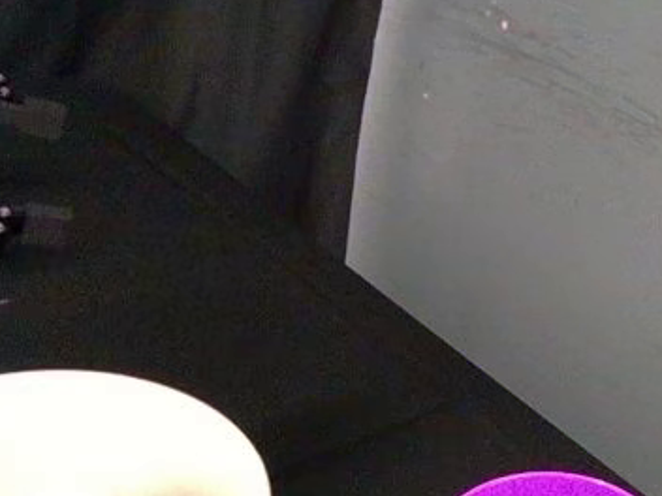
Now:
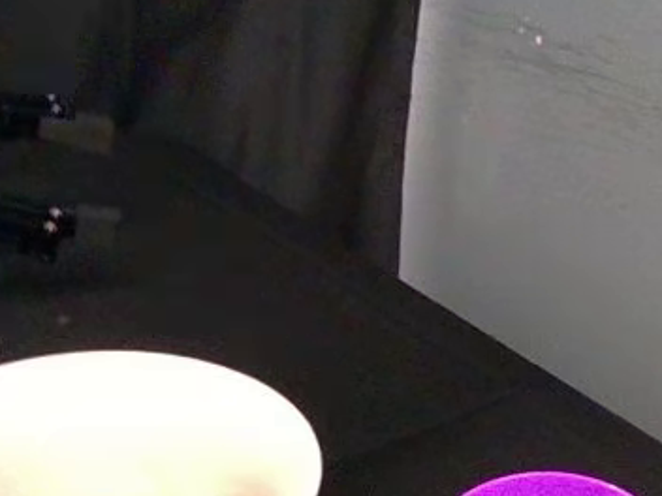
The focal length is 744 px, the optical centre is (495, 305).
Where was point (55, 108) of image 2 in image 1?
[3, 90]
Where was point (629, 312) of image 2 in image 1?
[571, 306]
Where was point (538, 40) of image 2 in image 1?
[504, 25]
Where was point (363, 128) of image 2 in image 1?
[320, 97]
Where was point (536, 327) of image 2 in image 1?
[480, 311]
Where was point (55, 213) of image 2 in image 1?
[4, 212]
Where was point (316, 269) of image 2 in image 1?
[266, 254]
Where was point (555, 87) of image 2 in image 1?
[517, 76]
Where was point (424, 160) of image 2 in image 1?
[379, 132]
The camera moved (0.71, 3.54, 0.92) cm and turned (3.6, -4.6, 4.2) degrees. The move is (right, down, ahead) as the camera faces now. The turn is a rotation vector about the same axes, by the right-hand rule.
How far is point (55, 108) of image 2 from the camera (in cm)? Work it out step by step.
In image 1: (3, 90)
Lens distortion: small
Corrected for the turn = (3, 90) rotated by (-3.6, 4.6, -4.2) degrees = (79, 181)
Shift in y = 181 − 108 = 73 px
Pixels from centre = 181 − 305 = -124 px
Depth = (focal length × move down − pixels from centre × move ahead) ÷ shift = (744 × 3.54 − (-124) × 0.92) ÷ 73 = (2633.76 − (-114.08)) ÷ 73 = 2747.84 ÷ 73 = 37.6 cm
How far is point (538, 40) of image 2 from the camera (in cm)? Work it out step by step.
In image 1: (504, 25)
Lens distortion: small
Corrected for the turn = (504, 25) rotated by (-3.6, 4.6, -4.2) degrees = (545, 74)
Shift in y = 74 − 40 = 34 px
Pixels from centre = 74 − 305 = -231 px
Depth = (focal length × move down − pixels from centre × move ahead) ÷ shift = (744 × 3.54 − (-231) × 0.92) ÷ 34 = (2633.76 − (-212.52)) ÷ 34 = 2846.28 ÷ 34 = 83.7 cm
